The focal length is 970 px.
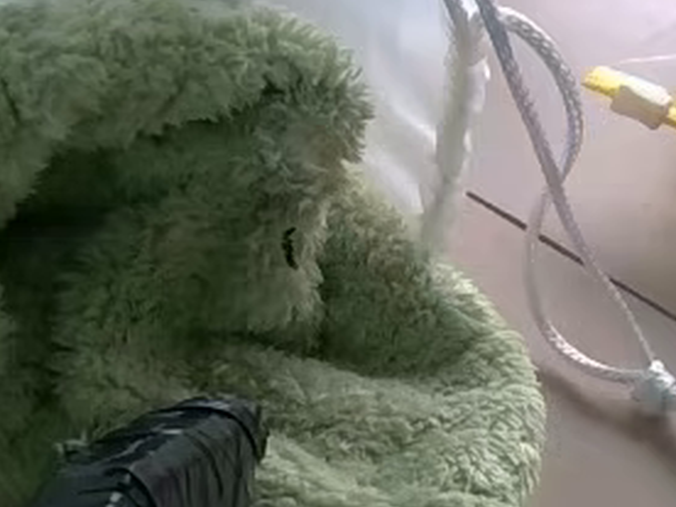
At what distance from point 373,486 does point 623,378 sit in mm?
59

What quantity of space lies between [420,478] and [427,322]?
0.033 m

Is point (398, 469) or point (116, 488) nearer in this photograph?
point (116, 488)

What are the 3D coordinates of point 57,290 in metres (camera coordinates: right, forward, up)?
(-0.039, 0.140, -0.005)

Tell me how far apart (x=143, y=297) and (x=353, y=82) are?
43 mm

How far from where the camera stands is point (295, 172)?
13.2 centimetres

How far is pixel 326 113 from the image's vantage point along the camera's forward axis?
0.412 ft

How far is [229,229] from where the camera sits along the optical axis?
0.139 meters

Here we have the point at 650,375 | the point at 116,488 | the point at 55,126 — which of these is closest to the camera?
the point at 116,488

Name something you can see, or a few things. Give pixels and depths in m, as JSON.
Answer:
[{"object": "pale green towel", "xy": [143, 236], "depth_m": 0.140}]

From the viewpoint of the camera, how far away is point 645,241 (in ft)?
0.648

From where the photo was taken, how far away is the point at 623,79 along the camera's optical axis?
0.221m

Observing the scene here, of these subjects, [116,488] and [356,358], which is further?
[356,358]

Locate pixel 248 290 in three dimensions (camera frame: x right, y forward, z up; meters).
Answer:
(-0.013, 0.144, -0.006)

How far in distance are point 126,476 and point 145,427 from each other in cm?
1.4

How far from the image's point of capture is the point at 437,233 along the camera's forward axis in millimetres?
172

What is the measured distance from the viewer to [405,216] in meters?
0.168

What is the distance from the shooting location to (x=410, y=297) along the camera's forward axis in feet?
0.533
